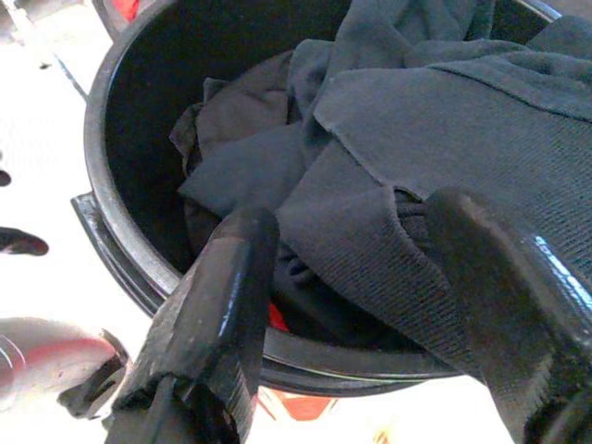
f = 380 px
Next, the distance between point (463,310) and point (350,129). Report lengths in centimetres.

10 cm

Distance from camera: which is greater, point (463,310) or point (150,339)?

point (463,310)

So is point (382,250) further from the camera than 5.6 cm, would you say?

yes

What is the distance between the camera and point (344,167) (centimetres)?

16 cm

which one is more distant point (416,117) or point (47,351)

point (47,351)

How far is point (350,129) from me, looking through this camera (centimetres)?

17 cm

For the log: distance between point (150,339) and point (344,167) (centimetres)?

12 cm

